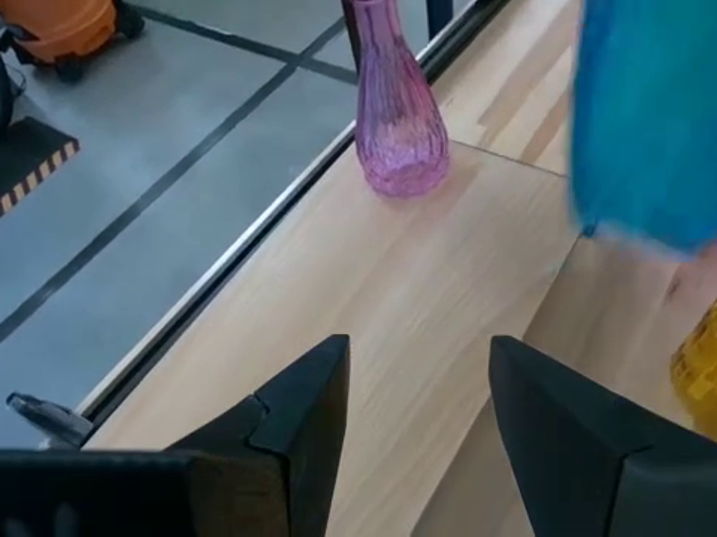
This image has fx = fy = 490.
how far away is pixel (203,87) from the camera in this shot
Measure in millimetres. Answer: 2157 millimetres
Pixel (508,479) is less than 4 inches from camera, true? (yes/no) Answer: No
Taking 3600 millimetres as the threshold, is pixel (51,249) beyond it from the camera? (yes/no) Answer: No
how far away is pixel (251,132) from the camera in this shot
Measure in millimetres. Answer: 1911 millimetres
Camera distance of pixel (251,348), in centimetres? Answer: 32.0 centimetres
